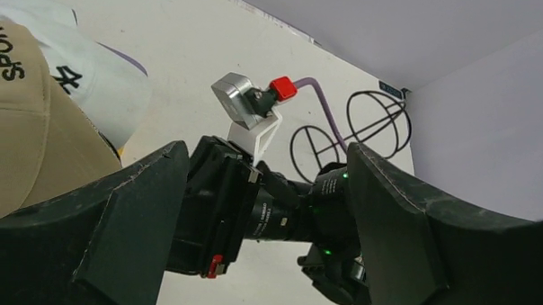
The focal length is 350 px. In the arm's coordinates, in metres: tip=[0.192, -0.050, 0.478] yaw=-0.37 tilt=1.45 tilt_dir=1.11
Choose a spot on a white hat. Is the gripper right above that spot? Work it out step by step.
White hat: pixel (102, 80)
Where the gripper would land: (71, 262)
Offset right in the picture ~ -0.039 m, ignoring height (the point only appears right of the landing spot because of the viewpoint)
Offset up in the picture ~ 0.220 m
Picture right, in the arm's axes = (cos(yaw), sin(yaw)) = (cos(-0.37), sin(-0.37)) = (0.932, -0.362)
Picture up, in the arm's axes = (-sin(yaw), cos(yaw)) = (0.362, 0.932)
Move = offset right * picture right + offset up * picture up = -0.039 * (0.932, -0.362) + 0.220 * (0.362, 0.932) = (0.043, 0.219) m
Goal = tip + move = (0.192, -0.050) + (0.043, 0.219) = (0.235, 0.169) m
Length of the move = sqrt(0.043**2 + 0.219**2) = 0.223 m
Lined up (within 0.02 m)? 0.223 >= 0.02, so no
